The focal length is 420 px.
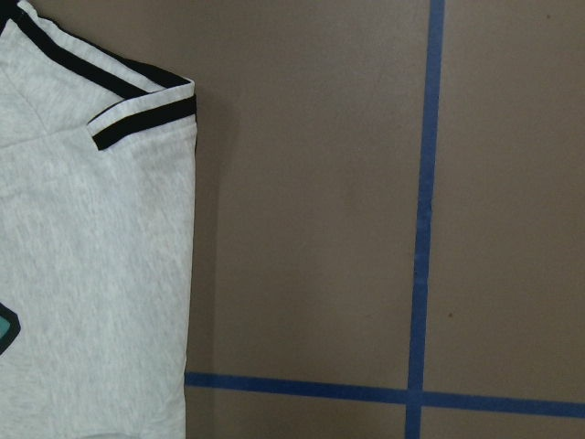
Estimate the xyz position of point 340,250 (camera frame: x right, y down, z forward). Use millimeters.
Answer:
(32, 22, 291)

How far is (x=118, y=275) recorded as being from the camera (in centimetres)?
29.0

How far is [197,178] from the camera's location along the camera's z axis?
0.981 feet

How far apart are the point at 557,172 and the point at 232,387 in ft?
0.868

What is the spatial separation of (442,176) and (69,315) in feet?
0.907

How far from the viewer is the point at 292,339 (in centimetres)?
29.0

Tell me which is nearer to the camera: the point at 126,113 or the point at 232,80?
the point at 126,113

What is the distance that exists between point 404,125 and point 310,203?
0.084m

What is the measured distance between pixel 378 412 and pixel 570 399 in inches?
4.97

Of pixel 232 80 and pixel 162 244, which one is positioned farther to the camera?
pixel 232 80

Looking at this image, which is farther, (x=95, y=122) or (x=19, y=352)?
(x=19, y=352)

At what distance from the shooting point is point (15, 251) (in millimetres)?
302

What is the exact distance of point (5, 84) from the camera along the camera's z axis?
12.16 inches

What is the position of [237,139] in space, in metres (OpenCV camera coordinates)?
(-0.040, -0.056, 0.299)

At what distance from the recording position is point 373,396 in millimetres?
285

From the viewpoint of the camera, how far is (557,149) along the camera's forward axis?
0.937ft

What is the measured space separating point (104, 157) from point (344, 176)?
162mm

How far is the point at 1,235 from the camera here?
0.994 ft

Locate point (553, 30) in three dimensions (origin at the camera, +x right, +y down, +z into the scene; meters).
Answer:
(0.179, -0.129, 0.289)

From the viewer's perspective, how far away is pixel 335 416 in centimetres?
28.6

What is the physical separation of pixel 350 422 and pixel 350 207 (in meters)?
0.145
